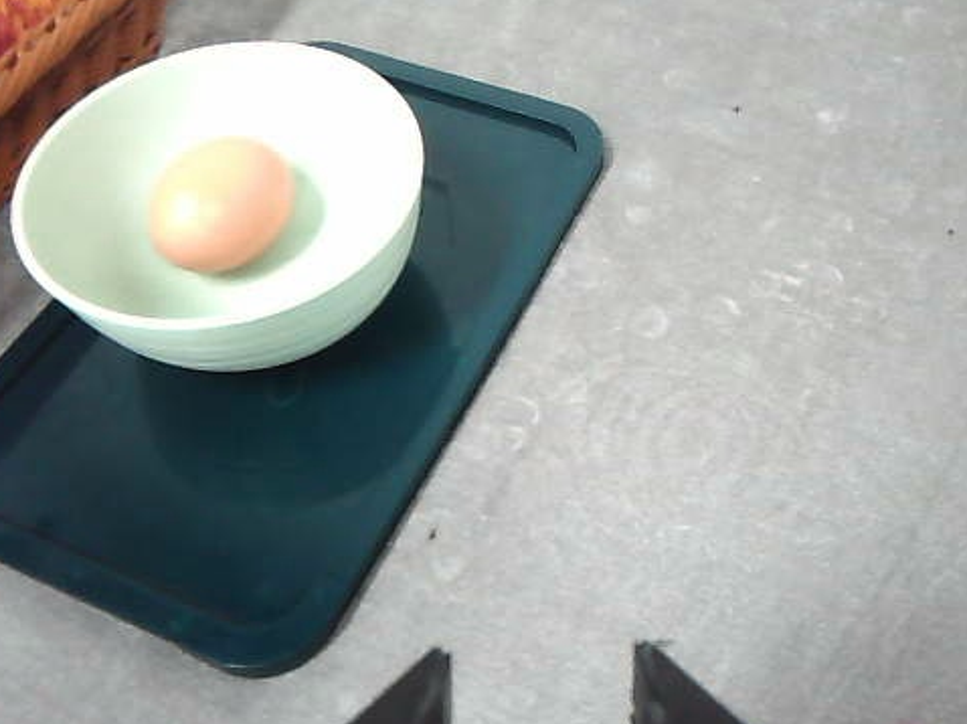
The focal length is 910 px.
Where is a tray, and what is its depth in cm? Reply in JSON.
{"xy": [219, 510], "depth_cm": 30.3}
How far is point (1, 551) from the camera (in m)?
0.293
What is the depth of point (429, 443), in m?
0.312
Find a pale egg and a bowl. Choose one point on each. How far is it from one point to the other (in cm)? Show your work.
Pale egg: pixel (223, 197), depth: about 32.2 cm
Bowl: pixel (344, 130), depth: about 33.7 cm
Gap in the image plane: about 4.9 cm
Depth gap = 33.7 - 32.2 = 1.5 cm
Total distance = sqrt(gap in the image plane^2 + depth gap^2) = sqrt(4.9^2 + 1.5^2) = 5.1 cm
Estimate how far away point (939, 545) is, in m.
0.296
